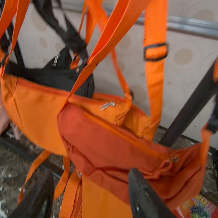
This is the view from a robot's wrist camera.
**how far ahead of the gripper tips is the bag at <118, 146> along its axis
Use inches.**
Approximately 5.5 in.

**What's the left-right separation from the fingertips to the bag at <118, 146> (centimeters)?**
Looks like 5.2 cm right.

